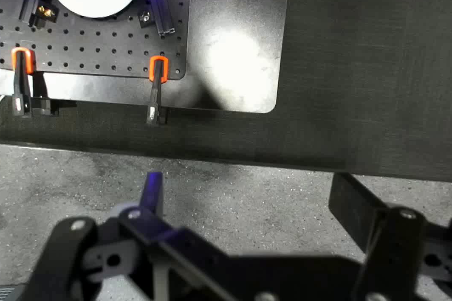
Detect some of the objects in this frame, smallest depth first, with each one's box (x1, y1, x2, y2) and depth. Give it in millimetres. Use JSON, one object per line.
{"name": "black metal bracket", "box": [138, 8, 155, 28], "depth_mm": 466}
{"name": "black orange clamp", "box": [11, 47, 35, 117], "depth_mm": 470}
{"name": "black orange clamp", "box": [147, 56, 169, 126], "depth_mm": 470}

